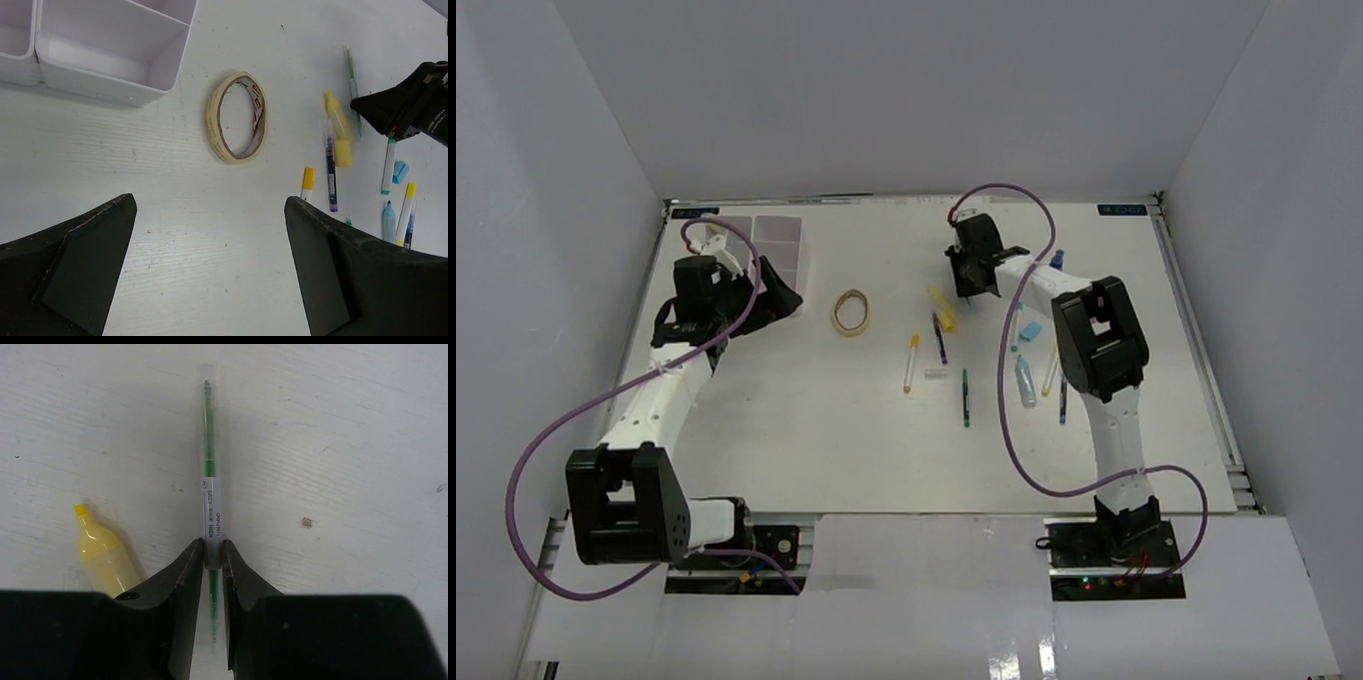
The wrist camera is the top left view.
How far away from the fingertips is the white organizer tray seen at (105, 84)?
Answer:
12.9cm.
